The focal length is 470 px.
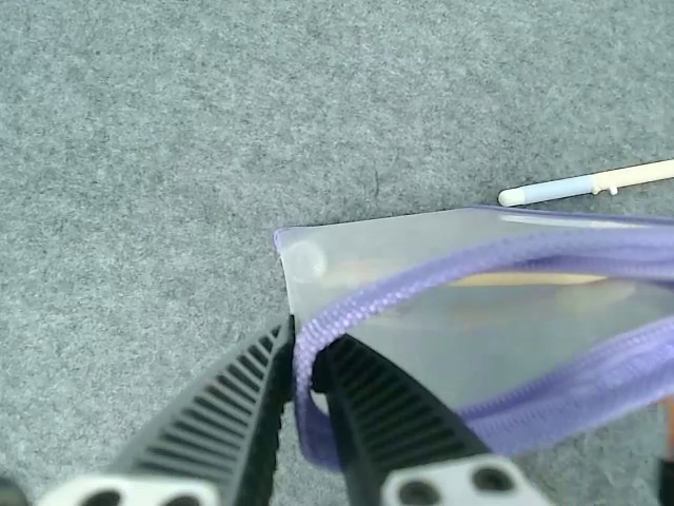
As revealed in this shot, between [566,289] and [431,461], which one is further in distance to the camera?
[566,289]

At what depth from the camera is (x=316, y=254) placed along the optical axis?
29.2 centimetres

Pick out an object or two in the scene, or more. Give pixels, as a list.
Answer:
- pale yellowish stick (526,279)

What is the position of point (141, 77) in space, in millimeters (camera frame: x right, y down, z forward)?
(-127, -116, 313)

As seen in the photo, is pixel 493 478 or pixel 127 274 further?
pixel 127 274

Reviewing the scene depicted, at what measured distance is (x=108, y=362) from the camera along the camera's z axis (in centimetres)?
28.5

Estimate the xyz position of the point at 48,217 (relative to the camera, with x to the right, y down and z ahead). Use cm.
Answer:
(-17.7, -2.2, 29.5)

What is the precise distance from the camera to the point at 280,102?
1.040ft

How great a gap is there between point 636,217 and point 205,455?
332mm

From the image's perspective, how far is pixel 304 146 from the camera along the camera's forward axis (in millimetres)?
313

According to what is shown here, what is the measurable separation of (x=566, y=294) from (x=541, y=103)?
13.5 centimetres

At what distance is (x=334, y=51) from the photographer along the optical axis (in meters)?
0.325

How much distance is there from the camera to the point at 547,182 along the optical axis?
31.4 centimetres

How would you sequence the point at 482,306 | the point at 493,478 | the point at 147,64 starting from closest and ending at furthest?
the point at 493,478 < the point at 482,306 < the point at 147,64

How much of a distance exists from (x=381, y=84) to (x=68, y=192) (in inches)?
8.41

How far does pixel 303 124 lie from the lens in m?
0.316

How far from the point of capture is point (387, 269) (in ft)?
0.916

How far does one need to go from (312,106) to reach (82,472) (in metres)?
0.262
